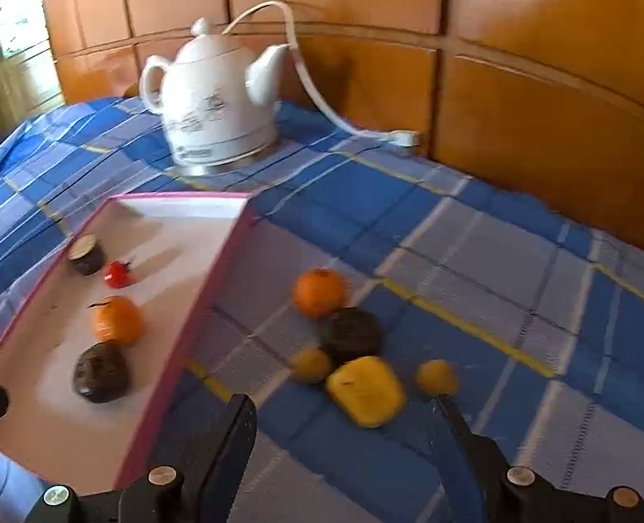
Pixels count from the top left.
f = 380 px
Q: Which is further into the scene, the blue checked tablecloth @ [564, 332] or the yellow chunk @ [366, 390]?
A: blue checked tablecloth
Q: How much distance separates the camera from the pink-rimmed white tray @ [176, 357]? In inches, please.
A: 9.7
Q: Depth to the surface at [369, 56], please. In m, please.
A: 0.460
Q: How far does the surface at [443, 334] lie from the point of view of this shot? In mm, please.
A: 280
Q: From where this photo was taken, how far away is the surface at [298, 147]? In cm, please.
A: 51.1
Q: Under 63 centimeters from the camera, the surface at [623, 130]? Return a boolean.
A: true
